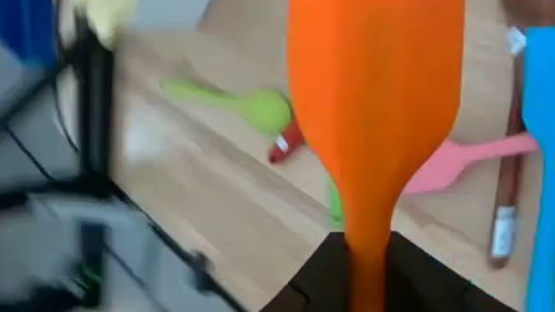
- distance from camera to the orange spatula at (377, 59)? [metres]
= 0.084
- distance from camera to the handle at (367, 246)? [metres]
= 0.089
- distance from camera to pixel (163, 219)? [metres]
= 0.592
